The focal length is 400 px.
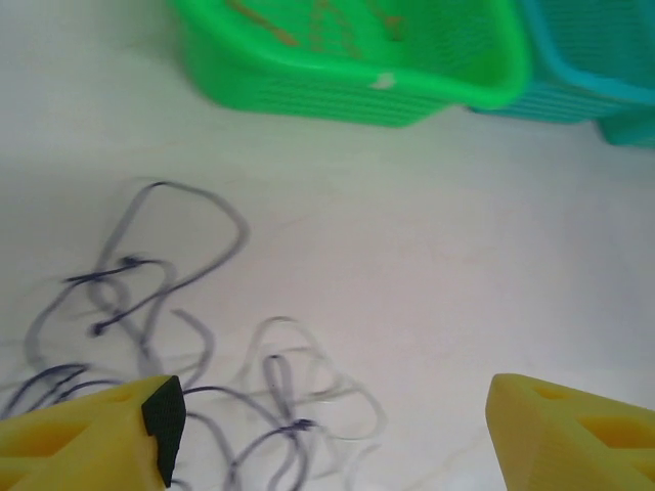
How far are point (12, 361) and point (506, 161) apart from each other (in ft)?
1.40

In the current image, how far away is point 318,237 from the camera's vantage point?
0.28 metres

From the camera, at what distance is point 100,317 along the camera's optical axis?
0.678ft

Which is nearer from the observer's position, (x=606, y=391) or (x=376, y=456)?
(x=376, y=456)

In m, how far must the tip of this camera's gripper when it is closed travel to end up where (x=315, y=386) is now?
0.17

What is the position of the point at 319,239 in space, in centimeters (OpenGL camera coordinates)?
(-0.6, 0.4, -28.3)

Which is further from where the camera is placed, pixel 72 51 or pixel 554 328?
pixel 554 328

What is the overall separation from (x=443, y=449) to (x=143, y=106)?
0.30 meters

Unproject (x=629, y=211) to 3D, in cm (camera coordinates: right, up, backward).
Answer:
(39.2, 4.4, -51.6)

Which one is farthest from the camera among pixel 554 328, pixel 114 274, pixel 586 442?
pixel 554 328

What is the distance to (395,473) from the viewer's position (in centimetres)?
25.9

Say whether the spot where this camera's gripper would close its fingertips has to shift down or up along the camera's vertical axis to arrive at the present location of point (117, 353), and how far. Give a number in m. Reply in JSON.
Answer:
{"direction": "down", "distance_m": 0.021}

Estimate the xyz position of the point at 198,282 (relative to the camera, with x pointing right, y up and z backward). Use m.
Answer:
(-0.076, -0.022, -0.235)

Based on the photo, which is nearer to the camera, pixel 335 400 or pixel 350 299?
pixel 335 400

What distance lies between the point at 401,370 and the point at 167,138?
0.723 feet

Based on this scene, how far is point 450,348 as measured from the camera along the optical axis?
31.1cm

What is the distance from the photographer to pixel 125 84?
0.25m

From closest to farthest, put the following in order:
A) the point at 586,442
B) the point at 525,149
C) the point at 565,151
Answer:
the point at 586,442, the point at 525,149, the point at 565,151

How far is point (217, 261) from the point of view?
0.801ft

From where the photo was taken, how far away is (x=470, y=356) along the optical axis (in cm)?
31.7

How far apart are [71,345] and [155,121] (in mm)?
139

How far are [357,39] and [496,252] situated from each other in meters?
0.23

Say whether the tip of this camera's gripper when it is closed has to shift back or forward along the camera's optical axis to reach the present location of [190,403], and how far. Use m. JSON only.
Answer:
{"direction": "forward", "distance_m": 0.122}

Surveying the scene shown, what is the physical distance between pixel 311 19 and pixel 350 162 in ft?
0.42

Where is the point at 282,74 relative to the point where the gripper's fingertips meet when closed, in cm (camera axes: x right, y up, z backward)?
(-2.4, 11.9, -10.4)

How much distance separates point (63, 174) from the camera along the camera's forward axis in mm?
217

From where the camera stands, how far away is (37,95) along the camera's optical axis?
222 millimetres
